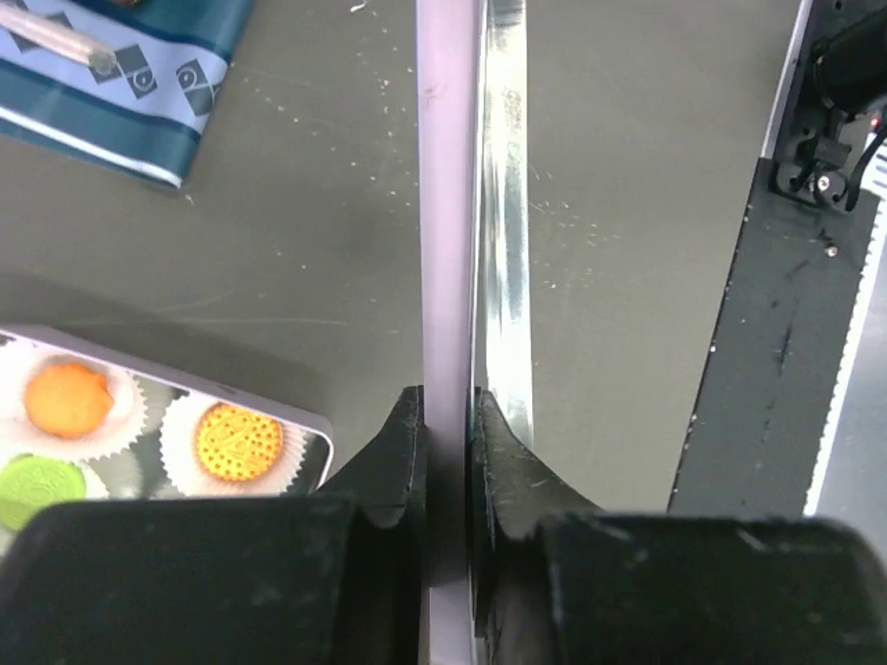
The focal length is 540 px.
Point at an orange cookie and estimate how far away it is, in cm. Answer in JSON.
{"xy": [239, 442], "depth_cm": 32.0}
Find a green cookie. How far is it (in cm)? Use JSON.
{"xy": [35, 484], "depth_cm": 29.9}
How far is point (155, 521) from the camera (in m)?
0.034
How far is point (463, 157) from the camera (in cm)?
9.3
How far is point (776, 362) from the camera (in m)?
0.415
